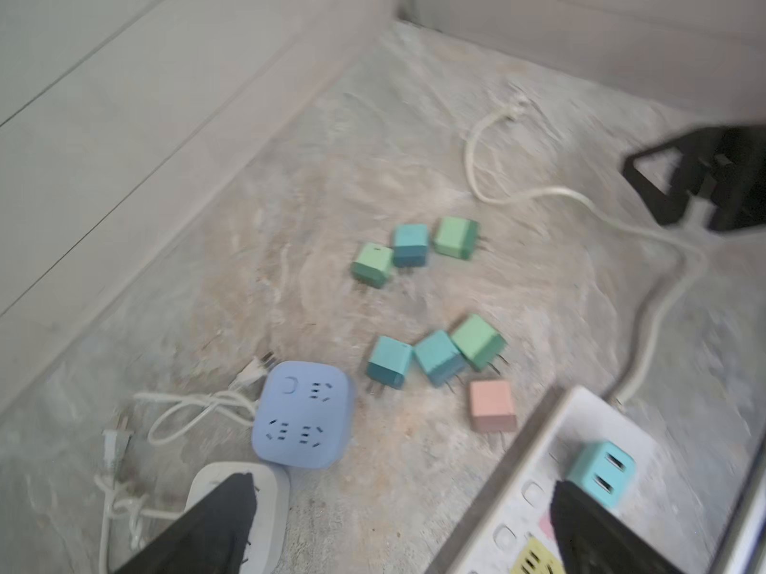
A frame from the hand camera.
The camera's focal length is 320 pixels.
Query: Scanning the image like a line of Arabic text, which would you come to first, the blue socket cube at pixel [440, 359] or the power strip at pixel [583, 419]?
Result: The power strip
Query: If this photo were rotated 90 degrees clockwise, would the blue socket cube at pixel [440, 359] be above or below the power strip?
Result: Above
